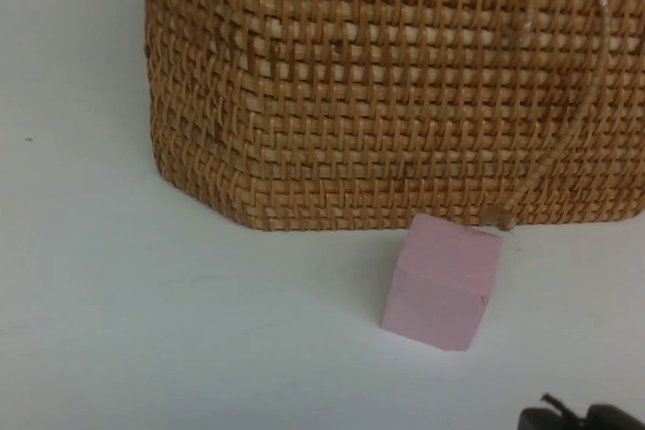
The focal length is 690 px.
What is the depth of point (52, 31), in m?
0.407
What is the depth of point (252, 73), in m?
0.248
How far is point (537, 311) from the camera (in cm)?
28.7
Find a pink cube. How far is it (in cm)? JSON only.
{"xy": [450, 253], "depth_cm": 25.3}
